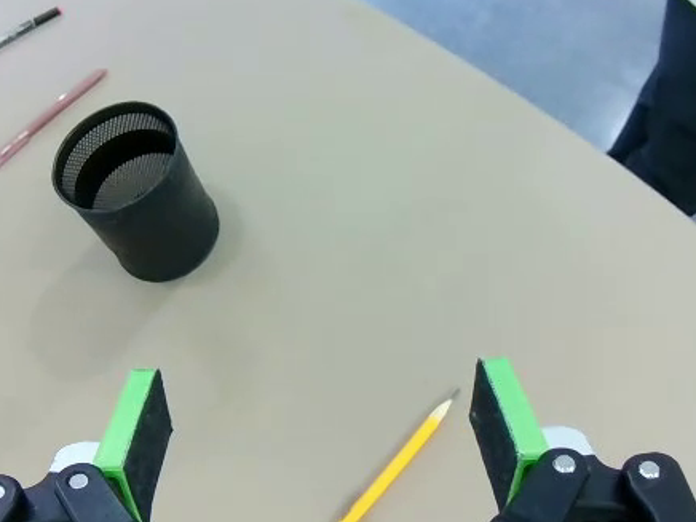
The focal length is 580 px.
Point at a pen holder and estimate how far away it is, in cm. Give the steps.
Position in the image: (123, 174)
Edges: (83, 122), (205, 257)
Size in pixels = sqrt((205 - 83)^2 + (257 - 122)^2) = 182 px
Actual size ≈ 12.4 cm
Depth = focal length * actual size / size in pixels = 580 * 12.4 / 182 = 39.5 cm
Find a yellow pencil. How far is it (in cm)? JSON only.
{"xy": [428, 427], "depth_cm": 32.3}
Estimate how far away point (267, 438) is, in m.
0.337
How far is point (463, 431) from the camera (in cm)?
32.3
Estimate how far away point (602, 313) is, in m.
0.347
